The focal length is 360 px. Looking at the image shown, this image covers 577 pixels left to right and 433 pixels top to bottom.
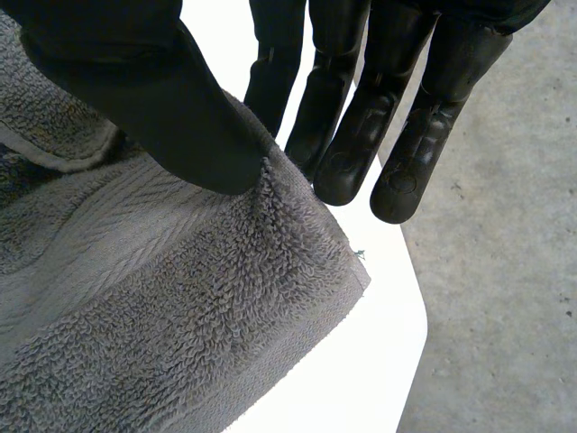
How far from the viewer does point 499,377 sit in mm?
622

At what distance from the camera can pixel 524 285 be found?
22.11 inches

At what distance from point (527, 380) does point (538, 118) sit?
434 mm

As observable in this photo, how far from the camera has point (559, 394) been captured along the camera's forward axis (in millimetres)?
580

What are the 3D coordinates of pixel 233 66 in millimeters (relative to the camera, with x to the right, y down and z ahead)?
(-49, -141, 339)

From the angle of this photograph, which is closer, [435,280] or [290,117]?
[290,117]

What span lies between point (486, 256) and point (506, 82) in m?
0.269

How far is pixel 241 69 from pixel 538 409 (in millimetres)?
721

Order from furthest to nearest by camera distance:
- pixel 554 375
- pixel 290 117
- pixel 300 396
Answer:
pixel 554 375, pixel 290 117, pixel 300 396

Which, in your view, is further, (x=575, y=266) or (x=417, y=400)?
(x=417, y=400)

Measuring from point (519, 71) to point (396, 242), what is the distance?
301 mm

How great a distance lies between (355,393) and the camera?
15.00 inches

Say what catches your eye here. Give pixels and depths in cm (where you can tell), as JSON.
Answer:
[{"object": "grey floor", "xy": [497, 271], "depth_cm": 57.6}, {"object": "towel", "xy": [162, 308]}]

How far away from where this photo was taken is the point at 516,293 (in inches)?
22.48

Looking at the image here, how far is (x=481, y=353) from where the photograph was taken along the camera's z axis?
627 mm

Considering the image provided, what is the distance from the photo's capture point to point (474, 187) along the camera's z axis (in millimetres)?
559

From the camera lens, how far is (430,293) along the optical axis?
645 mm

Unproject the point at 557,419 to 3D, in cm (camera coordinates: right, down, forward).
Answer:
(45.6, 34.4, 59.2)
